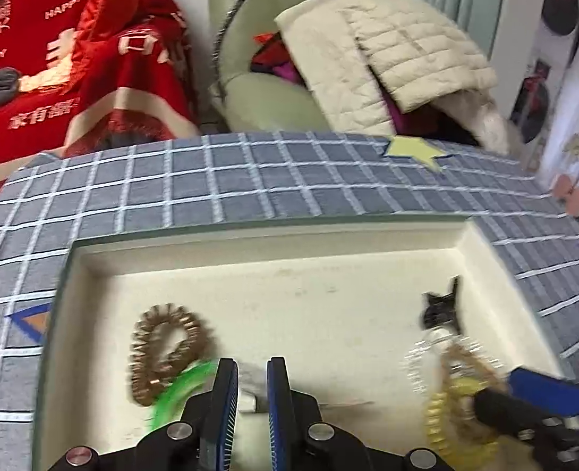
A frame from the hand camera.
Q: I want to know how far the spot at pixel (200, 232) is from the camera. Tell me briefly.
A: Approximately 192 mm.
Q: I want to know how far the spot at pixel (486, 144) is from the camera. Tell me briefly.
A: Approximately 680 mm.
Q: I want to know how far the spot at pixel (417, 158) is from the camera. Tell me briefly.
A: Approximately 384 mm.
